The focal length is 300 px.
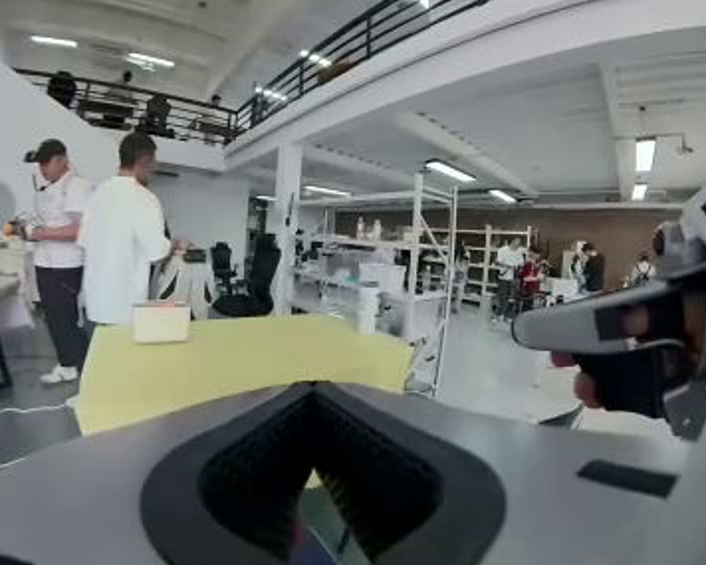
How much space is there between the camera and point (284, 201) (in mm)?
3717

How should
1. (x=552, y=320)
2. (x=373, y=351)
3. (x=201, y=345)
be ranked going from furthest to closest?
(x=373, y=351)
(x=201, y=345)
(x=552, y=320)

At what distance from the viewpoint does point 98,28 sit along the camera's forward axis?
13.245 feet

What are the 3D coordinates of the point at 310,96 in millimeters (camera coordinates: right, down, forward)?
(-445, -2141, 3001)

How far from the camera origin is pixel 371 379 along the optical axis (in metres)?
1.116

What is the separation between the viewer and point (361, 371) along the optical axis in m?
1.062

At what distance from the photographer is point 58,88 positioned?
9.789ft

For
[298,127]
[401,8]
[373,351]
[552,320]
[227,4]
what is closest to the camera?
[552,320]

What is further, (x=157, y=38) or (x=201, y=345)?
(x=157, y=38)

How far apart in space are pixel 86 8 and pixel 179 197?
17.045 ft

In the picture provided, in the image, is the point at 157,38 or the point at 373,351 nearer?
the point at 373,351

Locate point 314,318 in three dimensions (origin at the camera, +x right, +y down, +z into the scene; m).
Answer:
(-0.206, 0.197, 1.627)

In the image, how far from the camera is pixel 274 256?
2.914m

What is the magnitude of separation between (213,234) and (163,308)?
617.8 centimetres

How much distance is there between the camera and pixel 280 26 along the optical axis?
158.67 inches

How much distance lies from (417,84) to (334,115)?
107.3cm

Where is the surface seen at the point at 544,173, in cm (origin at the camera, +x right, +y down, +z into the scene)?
(354.0, -184.4, 486.6)

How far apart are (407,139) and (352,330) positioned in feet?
11.300

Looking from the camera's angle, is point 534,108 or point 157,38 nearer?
point 534,108

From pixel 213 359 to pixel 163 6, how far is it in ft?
25.823

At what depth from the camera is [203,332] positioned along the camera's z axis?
1.160 m

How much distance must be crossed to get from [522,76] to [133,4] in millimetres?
7548

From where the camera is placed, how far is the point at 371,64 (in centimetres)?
228.9
